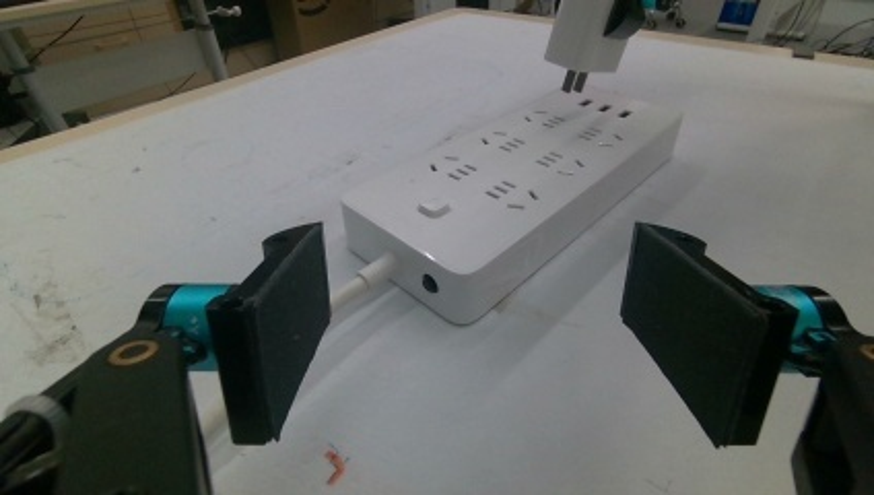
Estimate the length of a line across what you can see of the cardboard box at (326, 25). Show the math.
Physical size ≈ 55.7 cm
Edge pixels: (273, 30), (372, 21)
Apparent size = √((372 - 273)² + (30 - 21)²) = 99 px
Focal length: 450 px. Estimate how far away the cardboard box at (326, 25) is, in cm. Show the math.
Distance = focal length · physical size / apparent size = 450 · 55.7 / 99 = 253.2 cm
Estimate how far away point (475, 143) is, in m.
0.259
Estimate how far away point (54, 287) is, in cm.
21.8
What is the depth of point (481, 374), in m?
0.173
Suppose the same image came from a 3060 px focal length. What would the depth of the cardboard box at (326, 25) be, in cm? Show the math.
Distance = focal length · physical size / apparent size = 3060 · 55.7 / 99 = 1721.6 cm
